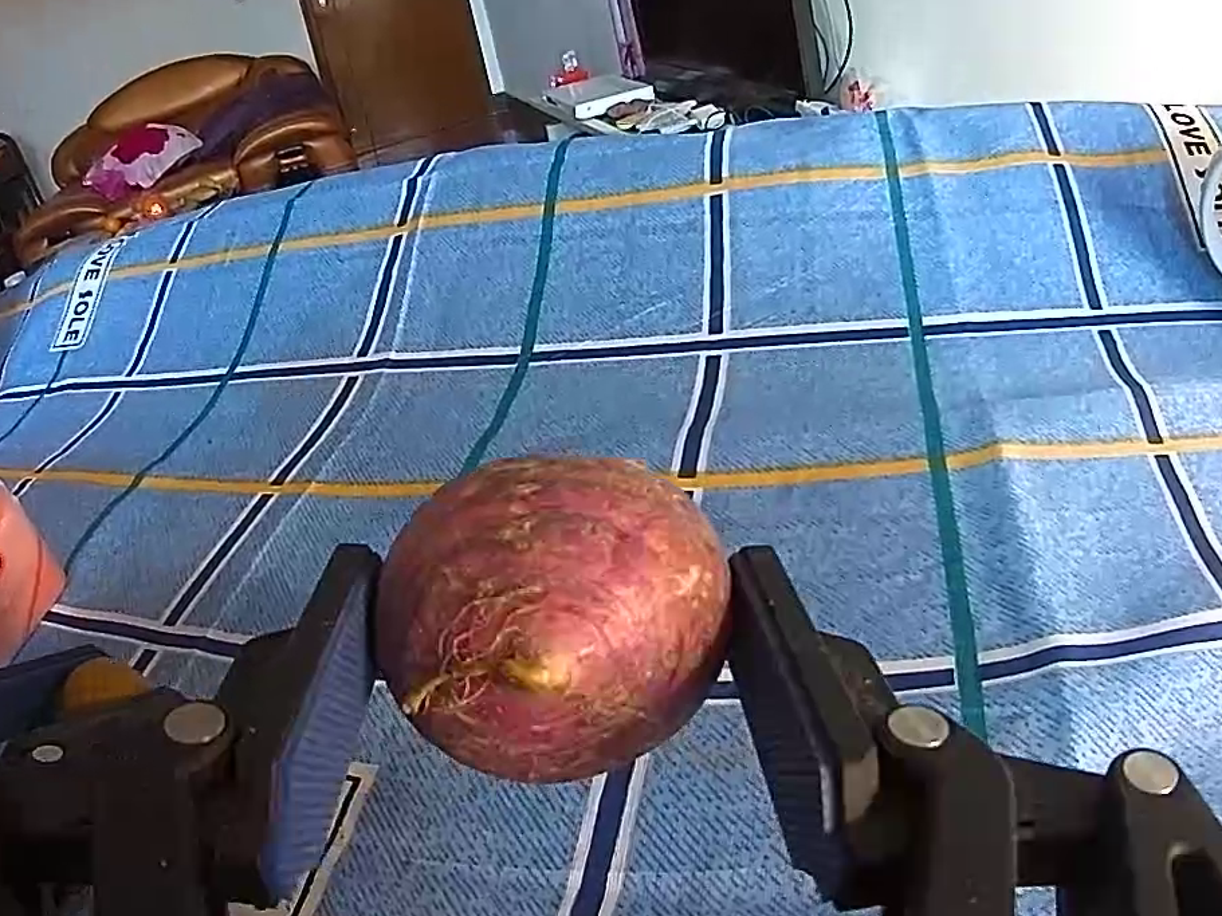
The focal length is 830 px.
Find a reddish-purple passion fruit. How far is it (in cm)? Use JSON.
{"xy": [553, 613], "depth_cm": 9.0}
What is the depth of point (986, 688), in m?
0.156
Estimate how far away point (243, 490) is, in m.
0.303
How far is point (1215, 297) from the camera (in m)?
0.251
